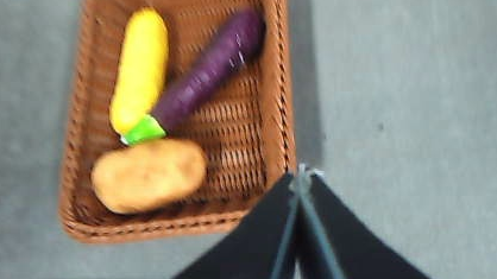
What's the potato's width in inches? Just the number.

2

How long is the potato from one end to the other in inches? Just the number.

3

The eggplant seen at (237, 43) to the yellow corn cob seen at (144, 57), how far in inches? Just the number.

3

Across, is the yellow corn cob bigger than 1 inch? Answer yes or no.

yes

